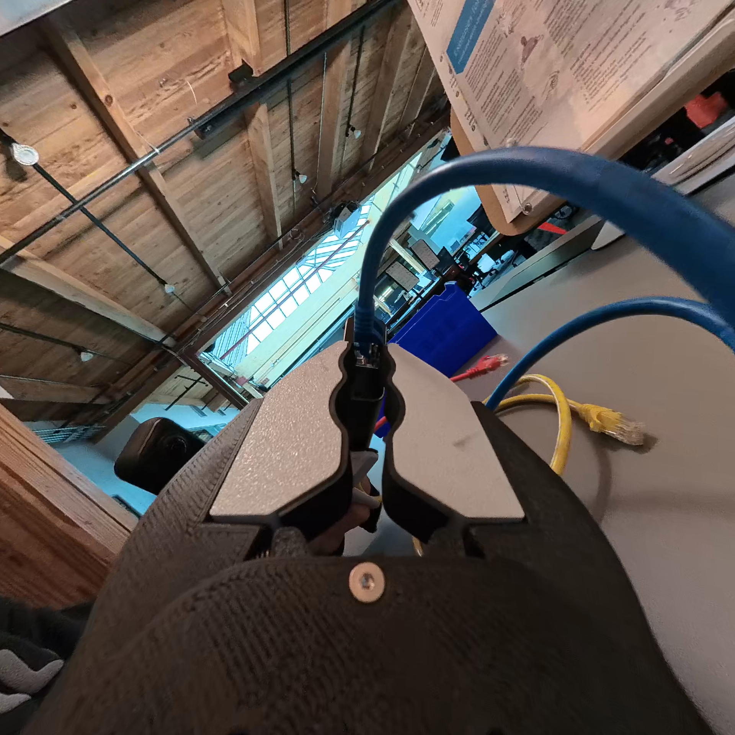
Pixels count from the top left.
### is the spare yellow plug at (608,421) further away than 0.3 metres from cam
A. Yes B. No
B.

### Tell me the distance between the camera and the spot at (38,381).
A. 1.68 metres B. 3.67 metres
B.

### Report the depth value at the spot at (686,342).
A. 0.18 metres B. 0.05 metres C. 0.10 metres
A.

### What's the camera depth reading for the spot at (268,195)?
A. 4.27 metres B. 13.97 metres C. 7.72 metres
A.

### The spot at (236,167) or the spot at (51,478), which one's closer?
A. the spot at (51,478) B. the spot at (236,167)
A.

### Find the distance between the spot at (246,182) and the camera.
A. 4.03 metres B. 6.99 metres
A.

